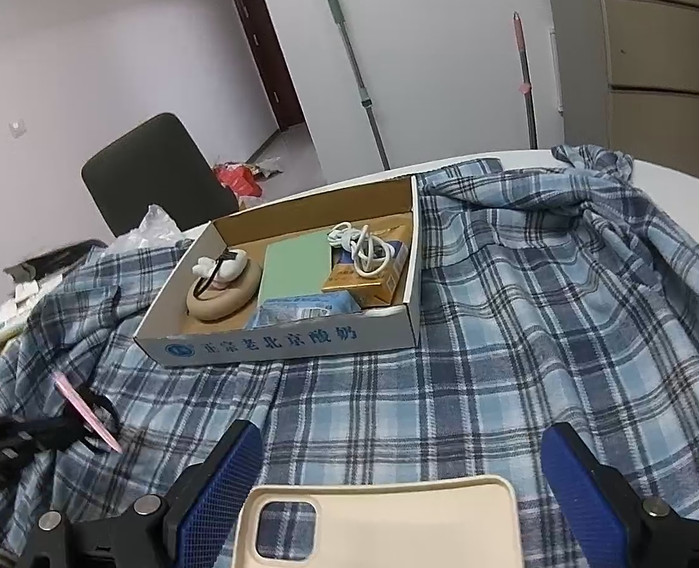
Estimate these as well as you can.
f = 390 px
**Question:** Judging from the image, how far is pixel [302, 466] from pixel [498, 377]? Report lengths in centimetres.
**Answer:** 12.9 centimetres

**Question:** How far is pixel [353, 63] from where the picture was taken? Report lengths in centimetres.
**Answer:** 119.2 centimetres

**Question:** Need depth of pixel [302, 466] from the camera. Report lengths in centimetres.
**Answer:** 20.8 centimetres

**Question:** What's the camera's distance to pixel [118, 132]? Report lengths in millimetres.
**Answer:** 1915 millimetres

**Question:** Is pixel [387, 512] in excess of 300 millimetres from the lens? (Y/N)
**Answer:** N

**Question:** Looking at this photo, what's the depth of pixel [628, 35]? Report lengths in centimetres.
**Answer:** 58.9 centimetres

